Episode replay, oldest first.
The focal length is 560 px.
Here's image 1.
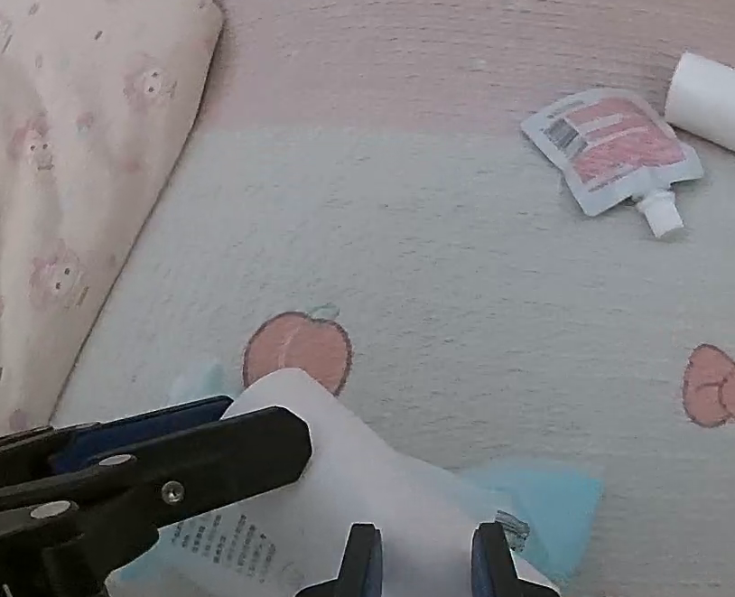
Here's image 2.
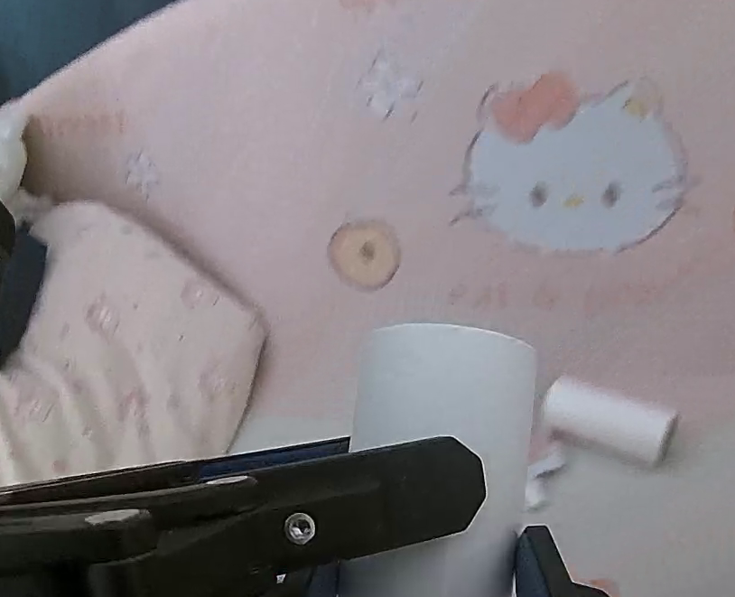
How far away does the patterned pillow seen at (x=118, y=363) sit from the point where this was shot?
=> approximately 0.518 metres
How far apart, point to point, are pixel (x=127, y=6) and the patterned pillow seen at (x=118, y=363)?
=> approximately 0.415 metres
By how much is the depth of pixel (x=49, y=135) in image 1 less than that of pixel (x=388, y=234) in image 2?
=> 0.181 metres
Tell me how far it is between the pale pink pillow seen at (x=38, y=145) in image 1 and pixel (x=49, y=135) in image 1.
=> approximately 0.010 metres
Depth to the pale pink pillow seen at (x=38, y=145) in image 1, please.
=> approximately 0.317 metres
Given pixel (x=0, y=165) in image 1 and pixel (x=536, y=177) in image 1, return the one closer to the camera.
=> pixel (x=536, y=177) in image 1
